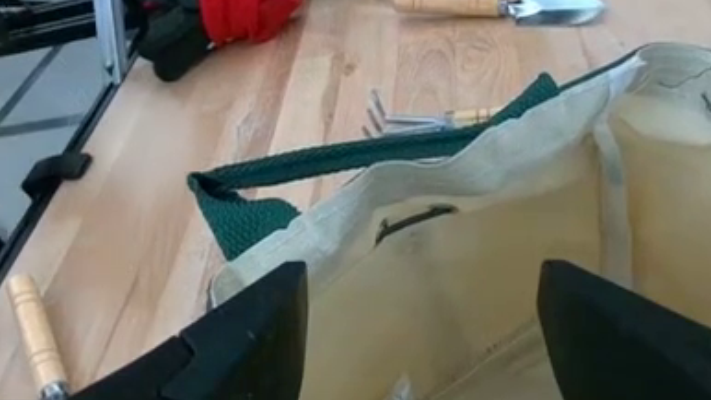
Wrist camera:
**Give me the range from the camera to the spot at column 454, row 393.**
around 269 millimeters

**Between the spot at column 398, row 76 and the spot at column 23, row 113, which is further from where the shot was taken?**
the spot at column 23, row 113

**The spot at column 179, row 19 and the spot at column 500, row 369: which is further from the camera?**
the spot at column 179, row 19

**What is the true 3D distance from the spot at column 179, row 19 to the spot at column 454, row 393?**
around 420 millimeters

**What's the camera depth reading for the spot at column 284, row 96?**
around 487 millimeters

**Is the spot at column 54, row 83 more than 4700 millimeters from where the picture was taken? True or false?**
false

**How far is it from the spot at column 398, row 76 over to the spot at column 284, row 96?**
around 95 millimeters

